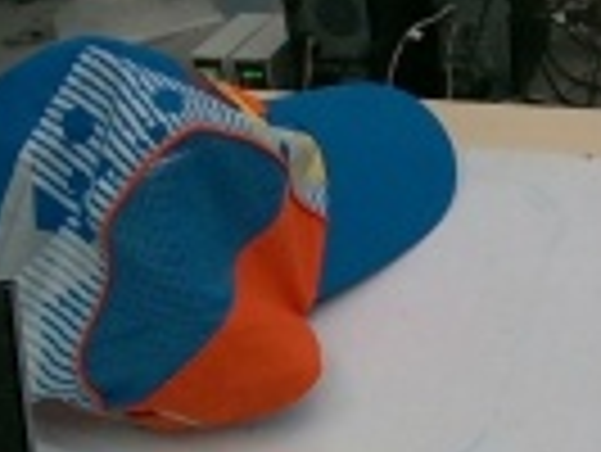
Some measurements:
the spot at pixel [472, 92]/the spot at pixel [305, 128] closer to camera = the spot at pixel [305, 128]
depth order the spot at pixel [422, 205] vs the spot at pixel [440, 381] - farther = the spot at pixel [422, 205]
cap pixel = [151, 232]
